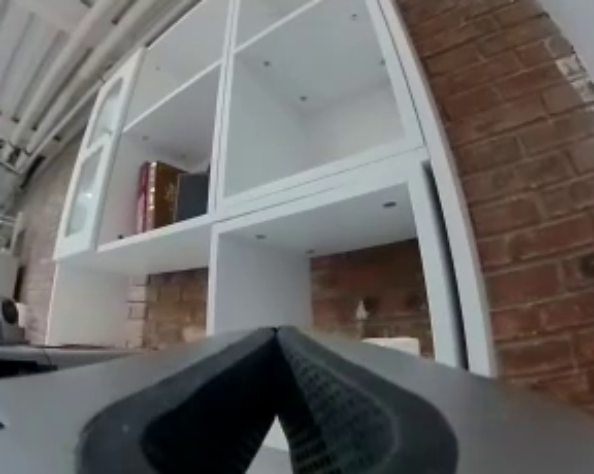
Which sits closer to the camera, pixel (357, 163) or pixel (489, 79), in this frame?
pixel (357, 163)
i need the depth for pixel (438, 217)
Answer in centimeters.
approx. 26.8 cm
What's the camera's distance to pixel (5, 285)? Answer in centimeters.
approx. 204.0 cm
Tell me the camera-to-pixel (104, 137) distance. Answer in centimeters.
approx. 73.6 cm
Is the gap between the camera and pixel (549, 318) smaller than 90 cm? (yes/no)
yes
